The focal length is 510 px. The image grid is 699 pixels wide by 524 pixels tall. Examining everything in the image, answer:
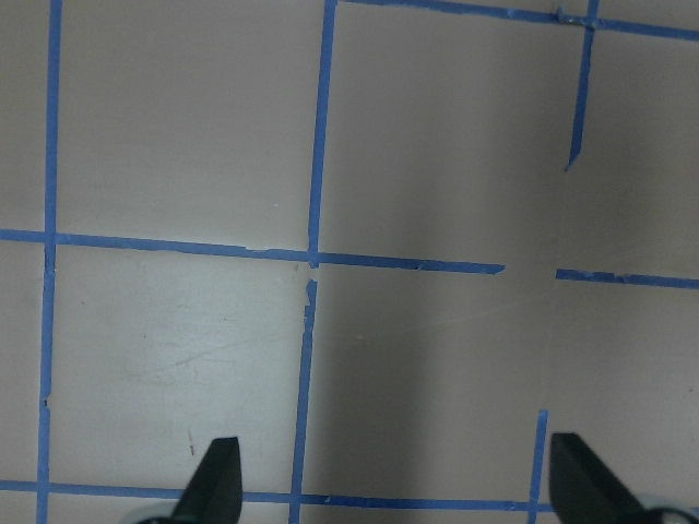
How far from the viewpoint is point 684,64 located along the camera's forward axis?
486 millimetres

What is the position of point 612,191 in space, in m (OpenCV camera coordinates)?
(0.253, -0.071, 0.493)

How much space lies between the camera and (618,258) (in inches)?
19.64

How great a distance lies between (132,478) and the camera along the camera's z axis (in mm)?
488

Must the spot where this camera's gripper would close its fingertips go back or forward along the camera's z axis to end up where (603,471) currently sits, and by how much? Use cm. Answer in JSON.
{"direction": "back", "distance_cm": 3.9}

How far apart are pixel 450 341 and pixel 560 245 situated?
0.143 m

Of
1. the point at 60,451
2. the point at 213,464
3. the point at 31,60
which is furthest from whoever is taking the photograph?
the point at 60,451

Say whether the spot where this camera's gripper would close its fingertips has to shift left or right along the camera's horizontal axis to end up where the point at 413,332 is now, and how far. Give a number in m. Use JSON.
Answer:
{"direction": "right", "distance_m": 0.047}

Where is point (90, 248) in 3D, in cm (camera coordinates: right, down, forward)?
(-24.2, -1.5, 46.7)

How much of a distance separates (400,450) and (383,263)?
0.187 metres

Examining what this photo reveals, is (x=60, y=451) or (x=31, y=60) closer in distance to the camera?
(x=31, y=60)

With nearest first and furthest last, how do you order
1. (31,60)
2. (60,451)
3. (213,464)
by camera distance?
1. (213,464)
2. (31,60)
3. (60,451)

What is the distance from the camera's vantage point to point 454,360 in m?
0.497

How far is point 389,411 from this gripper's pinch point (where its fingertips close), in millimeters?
349

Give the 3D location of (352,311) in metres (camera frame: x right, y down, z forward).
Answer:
(0.000, 0.046, 0.487)

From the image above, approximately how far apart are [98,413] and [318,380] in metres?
0.210

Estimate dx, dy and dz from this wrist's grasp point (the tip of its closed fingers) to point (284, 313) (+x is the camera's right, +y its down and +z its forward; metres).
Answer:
(-0.077, -0.010, 0.323)

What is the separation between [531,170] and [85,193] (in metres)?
0.417

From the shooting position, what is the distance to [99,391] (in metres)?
0.479

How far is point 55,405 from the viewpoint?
1.567ft

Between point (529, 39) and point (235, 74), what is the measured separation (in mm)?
276

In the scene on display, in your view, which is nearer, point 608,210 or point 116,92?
point 116,92

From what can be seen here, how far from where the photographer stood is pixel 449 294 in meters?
0.491

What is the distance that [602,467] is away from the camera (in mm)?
122

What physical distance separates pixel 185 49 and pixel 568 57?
0.356 meters

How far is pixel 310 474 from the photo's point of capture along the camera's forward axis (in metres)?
0.498
